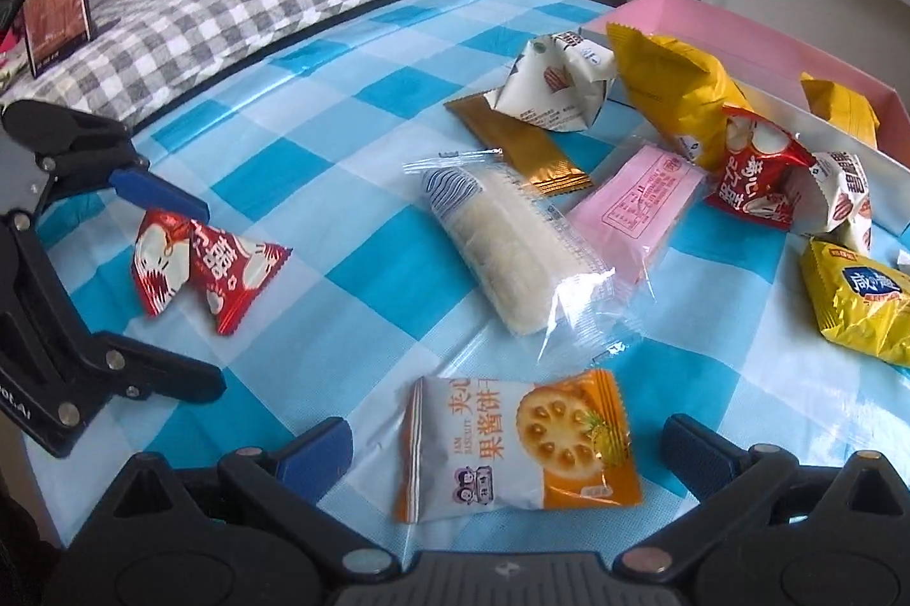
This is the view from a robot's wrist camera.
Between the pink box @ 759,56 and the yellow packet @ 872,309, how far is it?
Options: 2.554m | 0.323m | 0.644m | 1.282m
0.323m
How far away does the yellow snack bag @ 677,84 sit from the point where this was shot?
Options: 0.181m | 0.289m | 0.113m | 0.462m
0.181m
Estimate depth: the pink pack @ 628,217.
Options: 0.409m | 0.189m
0.189m
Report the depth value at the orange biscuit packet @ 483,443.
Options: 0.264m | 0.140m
0.140m
